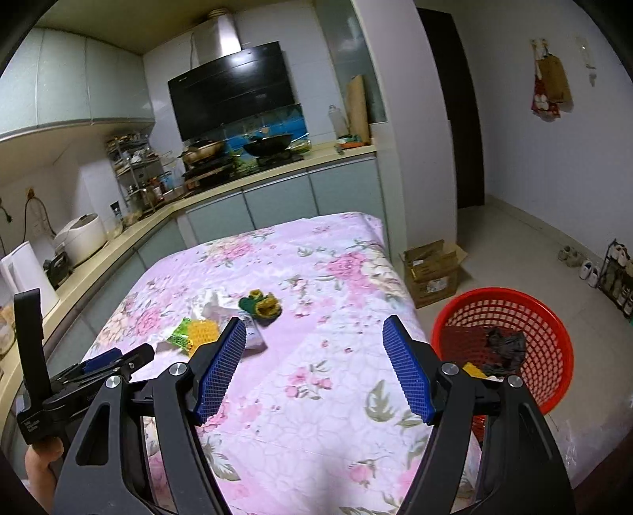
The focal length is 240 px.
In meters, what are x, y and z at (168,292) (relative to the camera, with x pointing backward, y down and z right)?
(-0.480, 0.074, -0.332)

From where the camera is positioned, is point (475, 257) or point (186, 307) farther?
point (475, 257)

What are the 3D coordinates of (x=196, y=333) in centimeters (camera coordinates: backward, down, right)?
(-28.7, 9.7, -15.7)

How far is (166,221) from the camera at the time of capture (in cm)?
113.4

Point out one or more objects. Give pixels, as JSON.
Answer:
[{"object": "basket", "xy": [553, 356]}]

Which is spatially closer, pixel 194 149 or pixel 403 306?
pixel 403 306

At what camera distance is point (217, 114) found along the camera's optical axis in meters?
1.364

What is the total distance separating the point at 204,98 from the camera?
128.0 cm

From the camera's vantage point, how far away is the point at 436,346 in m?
0.234

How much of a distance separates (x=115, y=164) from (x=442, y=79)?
2597 millimetres

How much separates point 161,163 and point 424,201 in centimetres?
183.6

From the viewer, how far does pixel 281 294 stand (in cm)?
38.7

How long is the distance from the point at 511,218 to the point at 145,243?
2.666 meters

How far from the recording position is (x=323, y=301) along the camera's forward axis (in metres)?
0.342

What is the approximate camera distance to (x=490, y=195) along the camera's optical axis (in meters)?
1.940

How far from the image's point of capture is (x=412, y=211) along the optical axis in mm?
1098

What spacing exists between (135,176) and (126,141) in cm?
26.4

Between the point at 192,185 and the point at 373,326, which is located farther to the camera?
the point at 192,185
